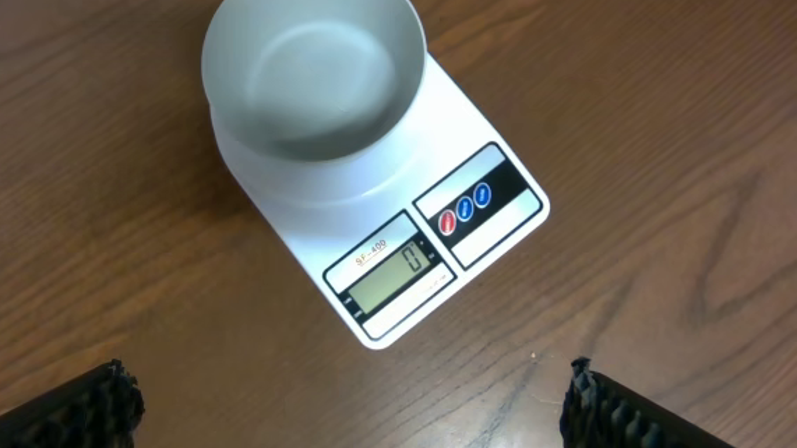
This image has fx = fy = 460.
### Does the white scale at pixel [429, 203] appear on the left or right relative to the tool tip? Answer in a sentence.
From the hand's current position, the white scale at pixel [429, 203] is to the right.

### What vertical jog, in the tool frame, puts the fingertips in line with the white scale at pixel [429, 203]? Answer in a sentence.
The TCP, moving up or down in gripper coordinates to center on the white scale at pixel [429, 203], needs to go 3.5 cm down.

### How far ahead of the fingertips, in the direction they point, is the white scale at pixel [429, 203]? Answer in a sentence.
Only counting the approach direction, the white scale at pixel [429, 203] is forward of the fingertip plane by 19.7 cm.

